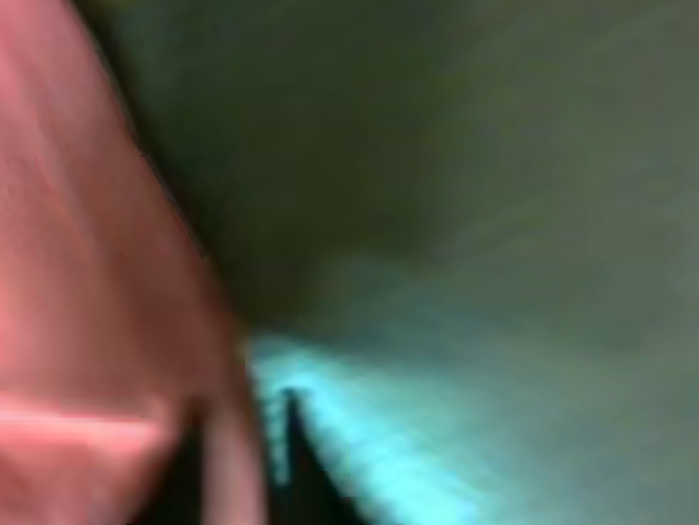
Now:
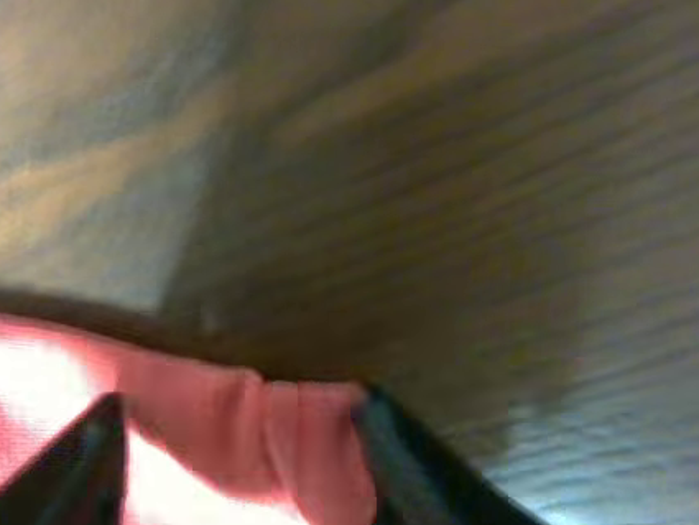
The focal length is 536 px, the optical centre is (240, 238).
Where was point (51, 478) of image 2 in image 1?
on the gripper
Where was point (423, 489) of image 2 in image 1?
on the gripper
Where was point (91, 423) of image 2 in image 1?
on the gripper
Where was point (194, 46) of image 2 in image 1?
out of view
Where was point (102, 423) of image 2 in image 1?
on the gripper
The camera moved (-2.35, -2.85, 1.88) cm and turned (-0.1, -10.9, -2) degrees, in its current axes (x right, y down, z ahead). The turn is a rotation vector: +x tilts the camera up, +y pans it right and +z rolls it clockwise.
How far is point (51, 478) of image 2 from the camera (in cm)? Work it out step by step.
In image 1: it moves with the camera, so can't triangulate
Depth by eye ≈ 6.4 cm
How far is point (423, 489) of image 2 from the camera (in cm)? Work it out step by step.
In image 1: it moves with the camera, so can't triangulate
Depth by eye ≈ 6.4 cm
